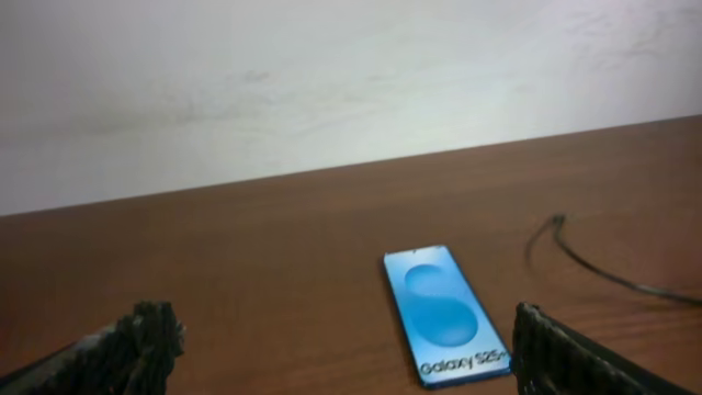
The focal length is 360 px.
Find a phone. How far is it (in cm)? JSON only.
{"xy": [456, 345], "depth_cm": 29.8}
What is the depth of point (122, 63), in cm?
51.2
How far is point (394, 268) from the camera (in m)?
0.39
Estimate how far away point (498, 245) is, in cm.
41.1
